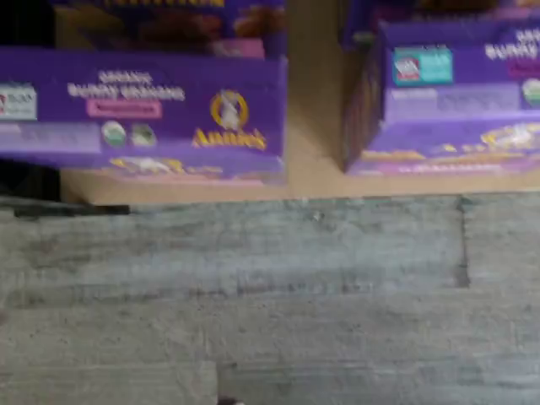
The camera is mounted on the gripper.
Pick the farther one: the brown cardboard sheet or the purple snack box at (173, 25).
the brown cardboard sheet
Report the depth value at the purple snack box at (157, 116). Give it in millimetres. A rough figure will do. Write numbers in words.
two hundred twenty-one millimetres
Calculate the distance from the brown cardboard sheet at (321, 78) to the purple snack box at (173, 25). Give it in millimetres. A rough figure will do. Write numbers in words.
one hundred fifty millimetres
